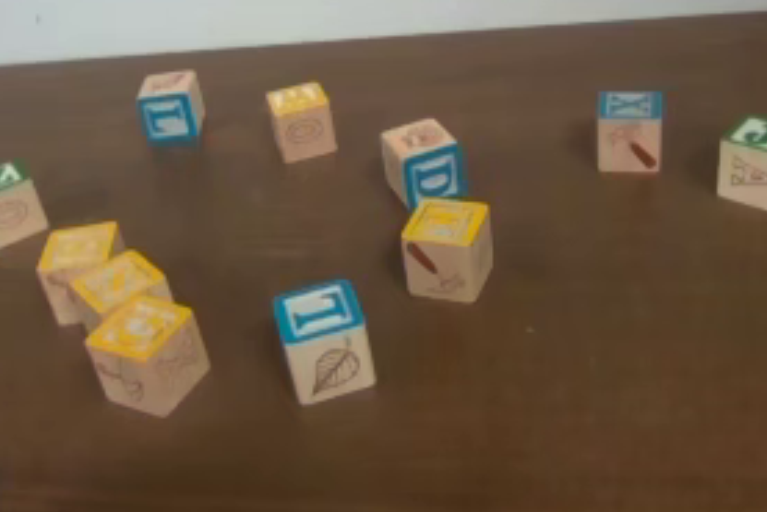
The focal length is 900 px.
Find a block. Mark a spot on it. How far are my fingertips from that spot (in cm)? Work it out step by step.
Where the fingertips would meet: at (402, 473), depth ~ 9.5 cm
Block: at (322, 336), depth ~ 32.8 cm
Forward = object depth - fingertip depth = 32.8 - 9.5 = 23.3 cm
Right of the fingertips ~ -3.0 cm
Down from the fingertips ~ 3.5 cm
Straight-line distance = sqrt(forward**2 + right**2 + down**2) = sqrt(23.3**2 + (-3.0)**2 + 3.5**2) = 23.8 cm
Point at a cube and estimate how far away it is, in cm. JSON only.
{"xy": [765, 145], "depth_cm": 41.0}
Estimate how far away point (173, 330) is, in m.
0.34
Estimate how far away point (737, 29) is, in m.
0.59
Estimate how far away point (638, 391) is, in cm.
32.6
